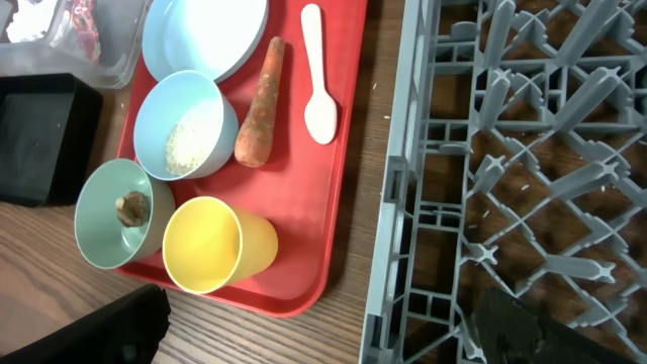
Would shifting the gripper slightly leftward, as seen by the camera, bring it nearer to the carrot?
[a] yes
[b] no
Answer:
a
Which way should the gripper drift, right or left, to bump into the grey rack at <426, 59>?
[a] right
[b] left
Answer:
a
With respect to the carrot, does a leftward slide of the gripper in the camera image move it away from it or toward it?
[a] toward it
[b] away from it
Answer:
a
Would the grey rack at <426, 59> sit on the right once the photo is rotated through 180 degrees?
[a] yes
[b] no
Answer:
b
